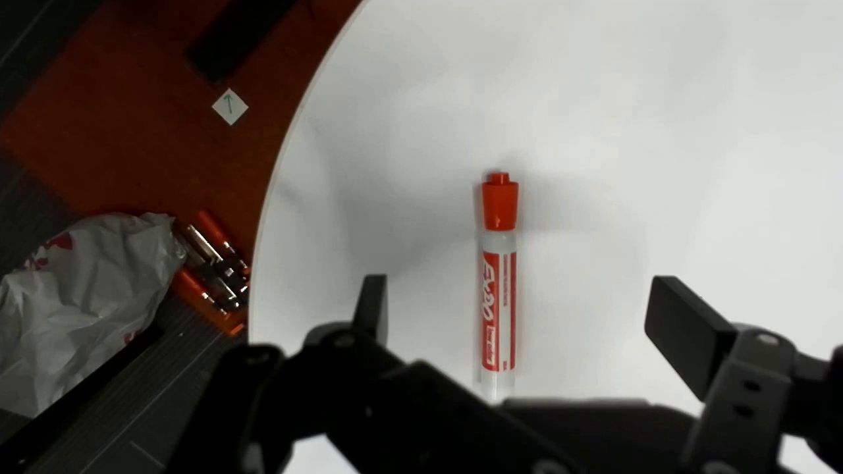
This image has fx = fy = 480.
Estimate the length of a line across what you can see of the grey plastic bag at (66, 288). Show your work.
Actual size ≈ 23.3 cm
Endpoints: (36, 251), (117, 352)
Apparent size = √((117 − 36)² + (352 − 251)²) = 129 px
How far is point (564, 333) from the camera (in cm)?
26.6
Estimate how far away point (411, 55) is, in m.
0.225
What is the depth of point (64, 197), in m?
0.922
